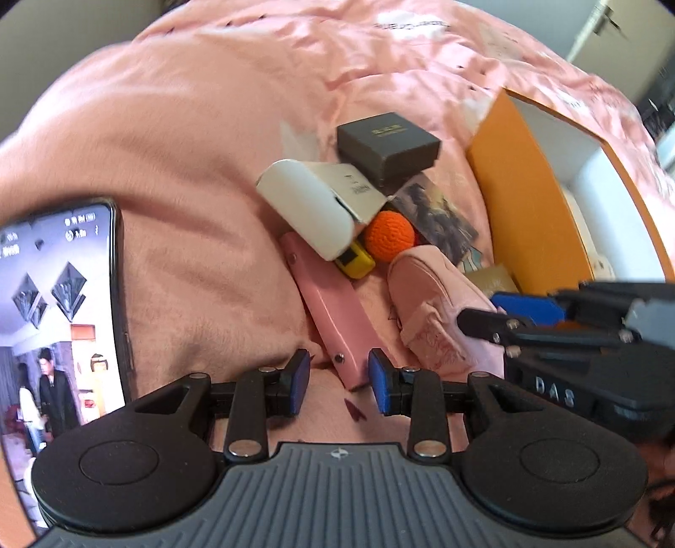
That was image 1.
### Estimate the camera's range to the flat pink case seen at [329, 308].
185 mm

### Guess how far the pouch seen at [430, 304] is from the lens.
205 mm

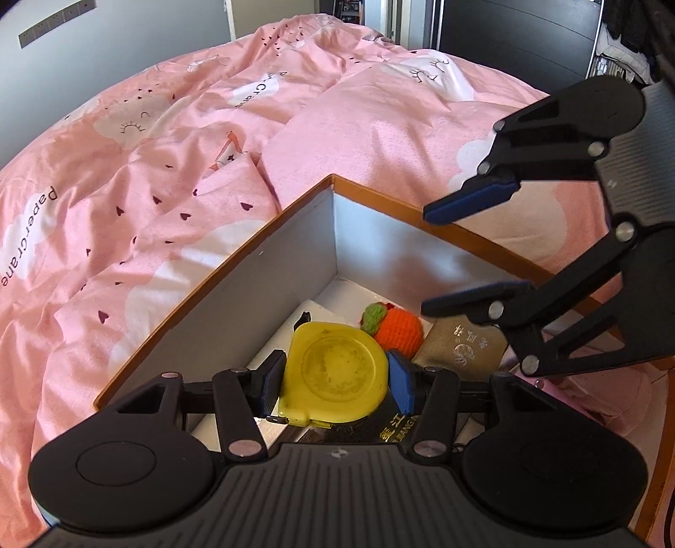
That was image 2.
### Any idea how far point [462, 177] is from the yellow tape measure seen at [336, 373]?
198 mm

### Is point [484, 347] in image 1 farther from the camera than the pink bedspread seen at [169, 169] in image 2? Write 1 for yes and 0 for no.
0

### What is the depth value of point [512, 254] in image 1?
279 mm

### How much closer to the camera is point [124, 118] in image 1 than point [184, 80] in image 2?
499 mm

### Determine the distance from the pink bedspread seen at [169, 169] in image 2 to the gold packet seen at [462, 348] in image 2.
407 mm

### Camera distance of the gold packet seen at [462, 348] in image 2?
209 mm

